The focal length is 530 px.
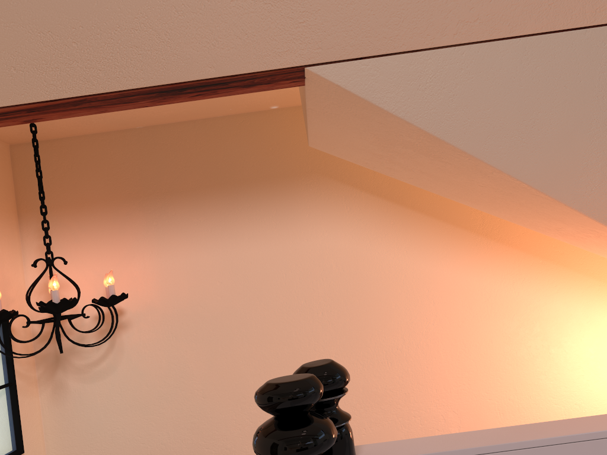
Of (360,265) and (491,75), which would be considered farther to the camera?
(360,265)

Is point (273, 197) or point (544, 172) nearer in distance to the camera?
point (544, 172)

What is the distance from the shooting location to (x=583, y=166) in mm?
1519

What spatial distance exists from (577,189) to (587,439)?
80 cm

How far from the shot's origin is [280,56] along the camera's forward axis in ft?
4.24

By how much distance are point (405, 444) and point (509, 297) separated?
166 cm

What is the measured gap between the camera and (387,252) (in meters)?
2.61

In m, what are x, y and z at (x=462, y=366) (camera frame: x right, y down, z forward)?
(0.78, 0.58, 2.58)

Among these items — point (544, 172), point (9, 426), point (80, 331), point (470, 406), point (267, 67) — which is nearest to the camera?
point (267, 67)

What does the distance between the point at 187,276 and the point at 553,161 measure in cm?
176

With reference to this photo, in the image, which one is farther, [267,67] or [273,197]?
[273,197]

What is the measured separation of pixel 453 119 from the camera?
1419mm

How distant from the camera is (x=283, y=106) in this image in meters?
2.69

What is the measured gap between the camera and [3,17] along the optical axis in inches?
44.9

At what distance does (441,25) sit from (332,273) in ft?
4.95

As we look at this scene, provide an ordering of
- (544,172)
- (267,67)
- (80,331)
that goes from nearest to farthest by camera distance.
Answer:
(267,67)
(544,172)
(80,331)

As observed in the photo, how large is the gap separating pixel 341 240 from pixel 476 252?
0.67 meters

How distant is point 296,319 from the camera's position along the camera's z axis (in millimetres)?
2605

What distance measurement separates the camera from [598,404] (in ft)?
8.37

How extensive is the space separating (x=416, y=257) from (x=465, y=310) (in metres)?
0.35

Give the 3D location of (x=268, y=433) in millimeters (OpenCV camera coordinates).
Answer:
(-60, 318, 903)

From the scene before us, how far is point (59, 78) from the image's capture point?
1.27 m

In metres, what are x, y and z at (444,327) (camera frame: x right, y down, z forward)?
(0.70, 0.39, 2.58)
